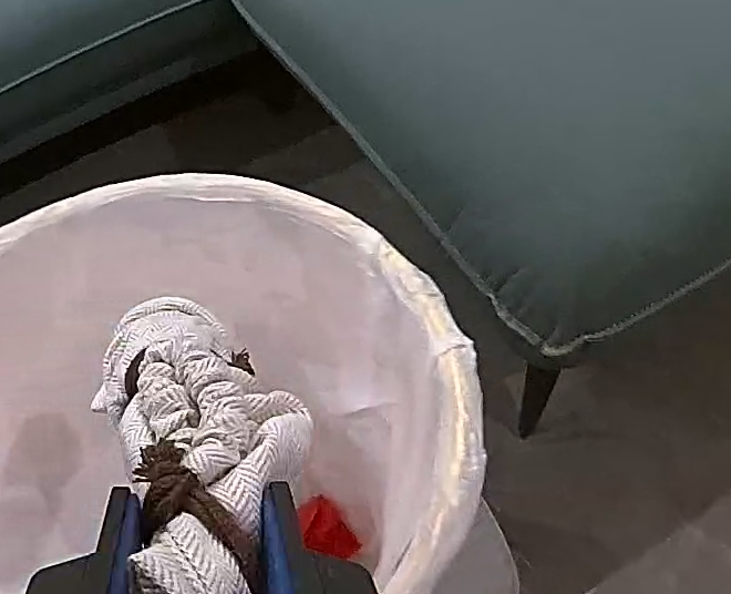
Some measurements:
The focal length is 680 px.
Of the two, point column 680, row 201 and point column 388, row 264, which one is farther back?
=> Point column 680, row 201
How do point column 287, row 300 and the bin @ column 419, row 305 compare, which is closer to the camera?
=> The bin @ column 419, row 305
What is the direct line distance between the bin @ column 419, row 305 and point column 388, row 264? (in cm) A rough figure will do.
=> 2 cm
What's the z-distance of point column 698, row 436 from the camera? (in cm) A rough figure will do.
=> 77 cm
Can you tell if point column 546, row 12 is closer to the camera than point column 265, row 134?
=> Yep
